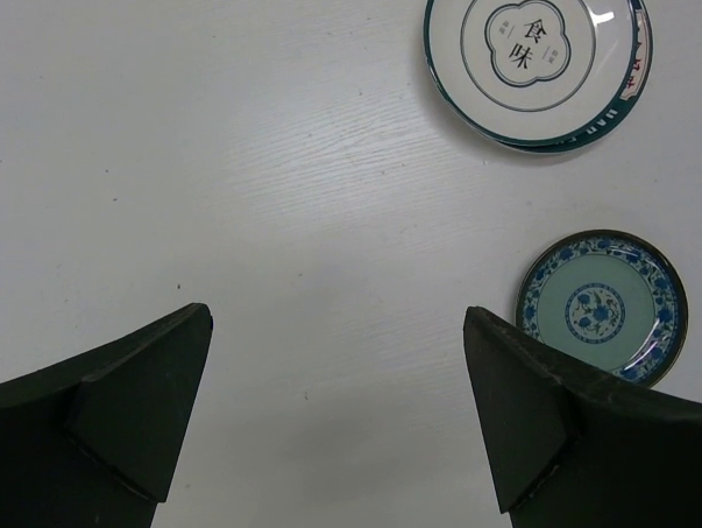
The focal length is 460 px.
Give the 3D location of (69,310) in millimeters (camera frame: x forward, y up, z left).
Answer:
(409, -42, 255)

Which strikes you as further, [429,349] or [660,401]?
[429,349]

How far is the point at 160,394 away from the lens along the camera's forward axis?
0.371 feet

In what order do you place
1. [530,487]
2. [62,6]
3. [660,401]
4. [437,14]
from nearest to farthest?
1. [660,401]
2. [530,487]
3. [437,14]
4. [62,6]

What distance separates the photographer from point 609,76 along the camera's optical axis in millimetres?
385

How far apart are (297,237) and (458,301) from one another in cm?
15.4

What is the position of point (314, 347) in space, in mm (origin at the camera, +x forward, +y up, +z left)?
(410, -75, 32)

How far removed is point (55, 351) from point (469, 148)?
1.364 feet

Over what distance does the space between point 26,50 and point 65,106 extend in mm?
61

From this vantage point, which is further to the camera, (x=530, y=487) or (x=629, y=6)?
(x=629, y=6)

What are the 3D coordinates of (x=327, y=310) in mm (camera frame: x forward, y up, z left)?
(409, -42, 21)

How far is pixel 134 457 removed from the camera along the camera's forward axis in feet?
0.331

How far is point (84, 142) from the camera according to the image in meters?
0.406

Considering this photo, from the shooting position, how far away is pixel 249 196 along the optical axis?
0.407 m

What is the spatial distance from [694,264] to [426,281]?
0.798 ft

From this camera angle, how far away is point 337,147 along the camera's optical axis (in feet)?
1.334

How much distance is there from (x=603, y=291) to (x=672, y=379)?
0.104 metres

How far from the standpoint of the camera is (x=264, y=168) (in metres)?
0.407

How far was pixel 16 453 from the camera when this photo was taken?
66 mm

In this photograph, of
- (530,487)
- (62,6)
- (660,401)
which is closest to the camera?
(660,401)

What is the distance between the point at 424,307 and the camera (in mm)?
409

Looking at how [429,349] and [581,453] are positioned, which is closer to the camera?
[581,453]

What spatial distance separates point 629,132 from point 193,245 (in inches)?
15.88
